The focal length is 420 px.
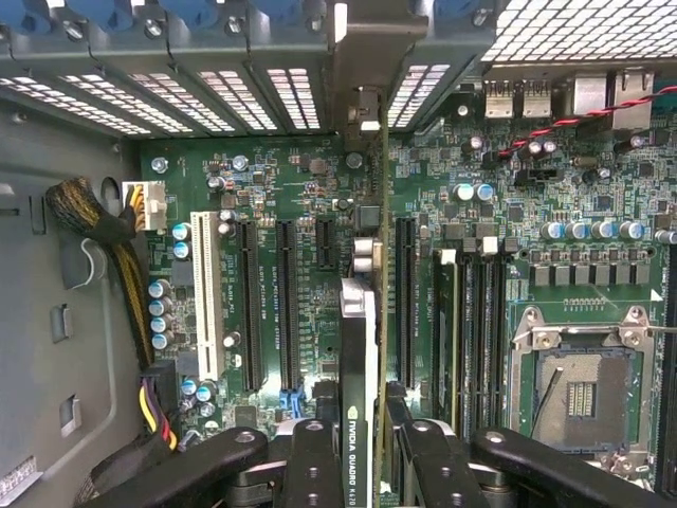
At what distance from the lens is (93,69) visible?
0.115 metres

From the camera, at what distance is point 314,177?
215 millimetres

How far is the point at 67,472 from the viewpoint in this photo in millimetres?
164

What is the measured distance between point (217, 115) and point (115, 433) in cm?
15.7

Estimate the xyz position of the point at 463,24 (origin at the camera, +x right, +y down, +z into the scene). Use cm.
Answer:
(3.2, -5.9, 10.3)

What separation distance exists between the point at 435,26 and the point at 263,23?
42 millimetres

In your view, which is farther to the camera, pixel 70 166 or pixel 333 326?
pixel 333 326

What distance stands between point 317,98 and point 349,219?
0.077 meters

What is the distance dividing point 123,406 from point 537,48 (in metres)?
0.245

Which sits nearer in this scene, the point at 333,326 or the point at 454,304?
the point at 454,304

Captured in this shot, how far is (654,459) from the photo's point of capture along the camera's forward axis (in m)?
0.226

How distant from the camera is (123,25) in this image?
0.332 ft

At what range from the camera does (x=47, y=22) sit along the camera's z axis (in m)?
0.101

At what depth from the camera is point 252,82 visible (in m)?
0.129

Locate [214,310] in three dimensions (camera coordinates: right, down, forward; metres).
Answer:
(-0.063, 0.026, 0.211)

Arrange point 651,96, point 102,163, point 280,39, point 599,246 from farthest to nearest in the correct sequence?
point 599,246, point 102,163, point 651,96, point 280,39

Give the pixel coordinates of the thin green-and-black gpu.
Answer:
(360, 350)

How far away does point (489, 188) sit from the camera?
0.687 feet
